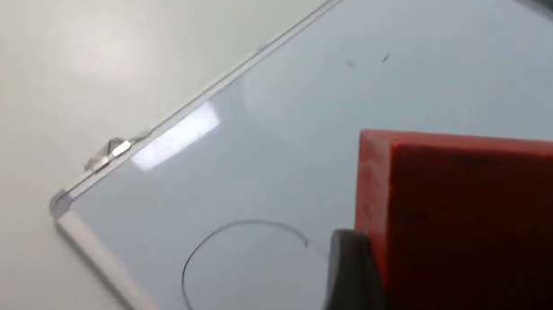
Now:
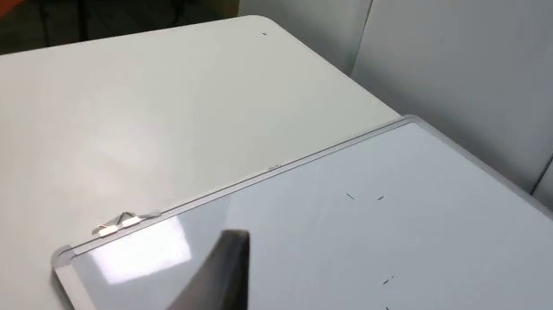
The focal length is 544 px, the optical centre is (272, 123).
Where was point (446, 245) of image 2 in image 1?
[462, 97]
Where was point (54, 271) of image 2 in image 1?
[56, 223]
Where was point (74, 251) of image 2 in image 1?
[71, 195]
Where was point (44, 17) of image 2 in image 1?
out of view
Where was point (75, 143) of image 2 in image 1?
[41, 67]
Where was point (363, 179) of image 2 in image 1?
[363, 37]
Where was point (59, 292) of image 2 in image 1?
[67, 242]
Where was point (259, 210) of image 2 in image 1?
[255, 103]
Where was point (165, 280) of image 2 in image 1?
[170, 205]
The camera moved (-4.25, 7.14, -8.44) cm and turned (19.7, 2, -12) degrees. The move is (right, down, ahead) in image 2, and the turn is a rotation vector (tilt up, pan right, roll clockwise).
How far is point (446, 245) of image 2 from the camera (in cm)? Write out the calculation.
In image 1: (462, 97)
Lens distortion: small
Without the rotation = (462, 97) rotated by (-19.7, -2, 12) degrees = (432, 328)
Parallax in y = 328 − 245 = 83 px
Pixels from centre = 328 − 123 = 205 px
Depth = (focal length × move down − pixels from centre × move ahead) ÷ parallax = (544 × 7.14 − 205 × (-8.44)) ÷ 83 = (3884.16 − (-1730.2)) ÷ 83 = 5614.36 ÷ 83 = 67.6 cm
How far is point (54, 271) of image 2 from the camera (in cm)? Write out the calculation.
In image 1: (56, 223)
Lens distortion: small
Without the rotation = (56, 223) rotated by (-19.7, -2, 12) degrees = (-34, 381)
Parallax in y = 381 − 271 = 110 px
Pixels from centre = 381 − 123 = 258 px
Depth = (focal length × move down − pixels from centre × move ahead) ÷ parallax = (544 × 7.14 − 258 × (-8.44)) ÷ 110 = (3884.16 − (-2177.52)) ÷ 110 = 6061.68 ÷ 110 = 55.1 cm
